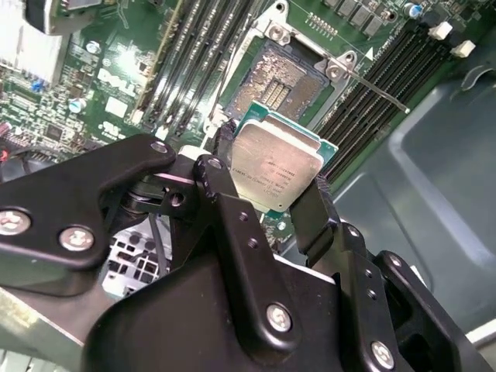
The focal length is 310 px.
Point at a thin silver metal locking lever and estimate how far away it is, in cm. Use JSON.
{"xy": [380, 92], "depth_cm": 21.1}
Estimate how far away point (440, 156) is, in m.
0.189
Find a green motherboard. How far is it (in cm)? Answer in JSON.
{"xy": [46, 132], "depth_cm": 23.7}
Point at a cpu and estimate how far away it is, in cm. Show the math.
Pixel: (275, 166)
Opposite edges: (234, 141), (308, 184)
Apparent size = √((308 - 234)² + (184 - 141)²) = 86 px
Real size ≈ 4.2 cm
Depth = focal length × real size / apparent size = 310 × 4.2 / 86 = 15.1 cm
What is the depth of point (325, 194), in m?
0.141
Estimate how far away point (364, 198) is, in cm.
22.9
